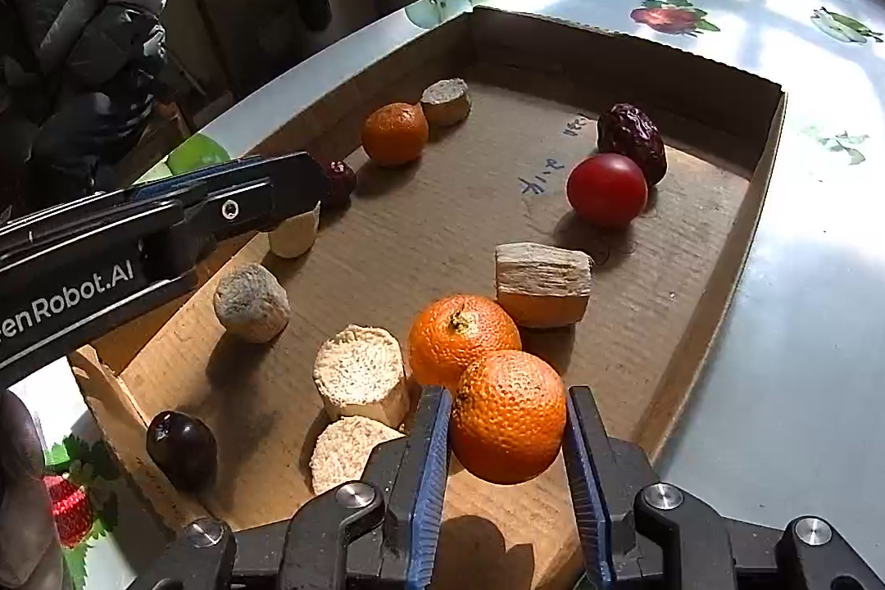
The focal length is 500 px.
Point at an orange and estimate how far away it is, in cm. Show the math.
Location: (510, 406)
Endpoints: (501, 484), (516, 351)
Apparent span = √((516 − 501)² + (484 − 351)²) = 134 px
True span ≈ 2.9 cm
Depth = focal length × true span ÷ apparent span = 500 × 2.9 ÷ 134 = 10.8 cm
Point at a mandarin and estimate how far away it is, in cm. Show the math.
Location: (392, 129)
Endpoints: (361, 134), (428, 134)
Apparent span = 428 − 361 = 67 px
True span ≈ 3.3 cm
Depth = focal length × true span ÷ apparent span = 500 × 3.3 ÷ 67 = 24.6 cm
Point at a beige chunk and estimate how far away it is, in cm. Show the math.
Location: (542, 284)
Endpoints: (496, 285), (591, 285)
Apparent span = 591 − 496 = 95 px
True span ≈ 3.1 cm
Depth = focal length × true span ÷ apparent span = 500 × 3.1 ÷ 95 = 16.3 cm
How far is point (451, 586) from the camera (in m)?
0.125
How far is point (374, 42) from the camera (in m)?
0.313
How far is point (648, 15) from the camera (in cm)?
36.2
